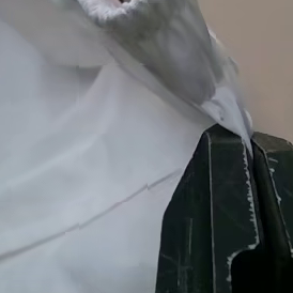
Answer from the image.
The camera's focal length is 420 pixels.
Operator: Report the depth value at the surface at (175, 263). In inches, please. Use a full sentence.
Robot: The range from the camera to the surface at (175, 263) is 2.3 inches.
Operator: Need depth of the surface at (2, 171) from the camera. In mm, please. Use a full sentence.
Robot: From the lens, the surface at (2, 171) is about 198 millimetres away.
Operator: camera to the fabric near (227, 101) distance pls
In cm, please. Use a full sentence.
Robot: Relative to the camera, the fabric near (227, 101) sits at a depth of 8.3 centimetres.
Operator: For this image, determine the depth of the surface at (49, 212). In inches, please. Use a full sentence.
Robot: The distance between the lens and the surface at (49, 212) is 7.0 inches.
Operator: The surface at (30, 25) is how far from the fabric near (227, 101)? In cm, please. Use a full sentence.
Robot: A straight line from the fabric near (227, 101) to the surface at (30, 25) would be 16.0 centimetres long.
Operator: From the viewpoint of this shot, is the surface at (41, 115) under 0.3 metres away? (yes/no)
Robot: yes
